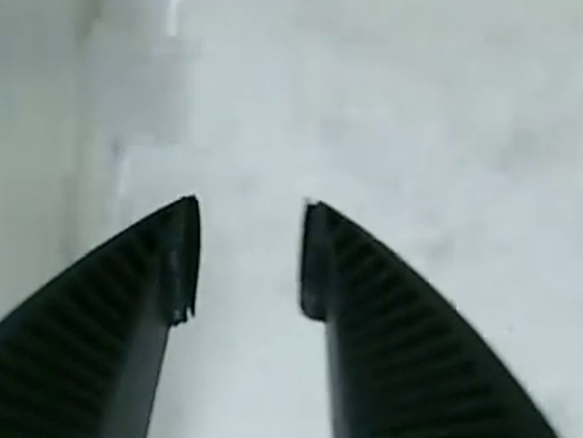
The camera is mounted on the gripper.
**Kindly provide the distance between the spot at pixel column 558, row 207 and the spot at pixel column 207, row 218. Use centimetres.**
around 7.9 cm

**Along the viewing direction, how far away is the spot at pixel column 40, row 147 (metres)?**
around 0.166 m

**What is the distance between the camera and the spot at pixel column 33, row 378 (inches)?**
around 3.8 in

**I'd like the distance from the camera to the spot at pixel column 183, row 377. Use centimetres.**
around 19.8 cm

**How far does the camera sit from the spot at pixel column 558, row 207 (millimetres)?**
around 177 mm

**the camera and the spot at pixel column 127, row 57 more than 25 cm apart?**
no

